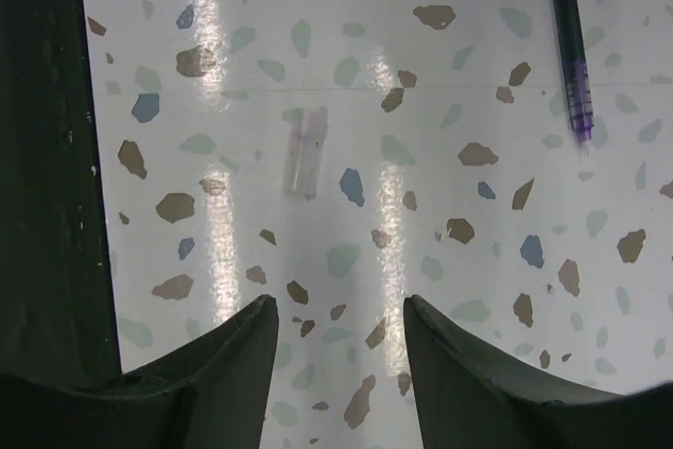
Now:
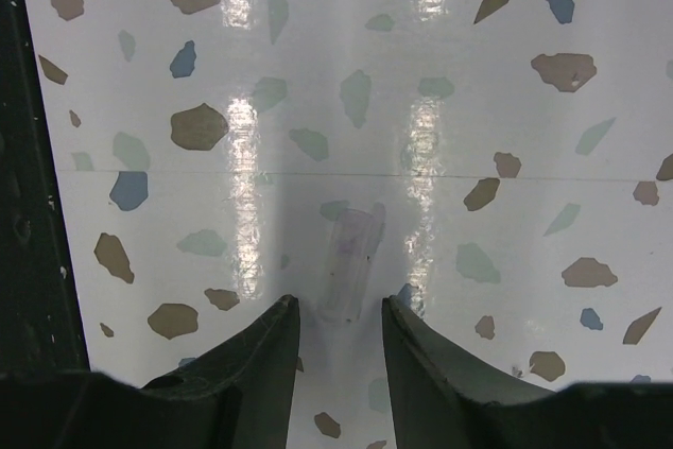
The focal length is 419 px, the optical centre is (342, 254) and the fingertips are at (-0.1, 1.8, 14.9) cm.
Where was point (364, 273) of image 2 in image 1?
[316, 160]
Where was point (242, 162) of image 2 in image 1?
[226, 85]
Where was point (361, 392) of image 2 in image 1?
[322, 260]
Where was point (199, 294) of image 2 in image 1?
[195, 184]
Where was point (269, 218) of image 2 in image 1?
[246, 123]
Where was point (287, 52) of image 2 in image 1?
[254, 10]
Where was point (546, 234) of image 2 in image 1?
[441, 127]
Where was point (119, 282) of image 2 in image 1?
[135, 178]
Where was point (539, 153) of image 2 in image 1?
[428, 70]
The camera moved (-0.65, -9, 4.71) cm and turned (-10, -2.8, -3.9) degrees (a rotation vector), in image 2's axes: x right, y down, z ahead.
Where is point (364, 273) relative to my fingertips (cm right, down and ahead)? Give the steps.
Same point in image 1: (316, 160)
Lens distortion: small
With the camera's turn undone = (316, 160) rotated by (10, 2.8, 3.9) degrees = (345, 78)
Shift in y = 78 - 273 = -195 px
Pixels from centre = 78 - 254 = -176 px
Depth = (focal length * move down - pixels from centre * move ahead) / shift = (419 * (-9) - (-176) * 4.71) / (-195) = (-3771 - (-828.96)) / (-195) = -2942.04 / (-195) = 15.1 cm
Right of the camera = (x - centre x) * depth / focal length = (364 - 342) * 15.1 / 419 = 0.8 cm
Down from the camera = (y - centre y) * depth / focal length = (273 - 254) * 15.1 / 419 = 0.7 cm
From the fingertips = (right, down, depth) - fingertips = (0.8, 0.7, 15.1) - (-0.1, 1.8, 14.9) = (0.9, -1.1, 0.2) cm
Between the fingers? maybe
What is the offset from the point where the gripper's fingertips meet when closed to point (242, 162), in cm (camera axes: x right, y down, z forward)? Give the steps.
Same point in image 1: (226, 85)
Lens distortion: small
With the camera's turn undone = (226, 85) rotated by (10, 2.8, 3.9) degrees = (253, -12)
Shift in y = -12 - 162 = -174 px
Pixels from centre = -12 - 254 = -266 px
Depth = (focal length * move down - pixels from centre * move ahead) / shift = (419 * (-9) - (-266) * 4.71) / (-174) = (-3771 - (-1252.86)) / (-174) = -2518.14 / (-174) = 14.5 cm
Right of the camera = (x - centre x) * depth / focal length = (242 - 342) * 14.5 / 419 = -3.5 cm
Down from the camera = (y - centre y) * depth / focal length = (162 - 254) * 14.5 / 419 = -3.2 cm
From the fingertips = (right, down, depth) - fingertips = (-3.5, -3.2, 14.5) - (-0.1, 1.8, 14.9) = (-3.4, -5.0, -0.4) cm
Between the fingers? no
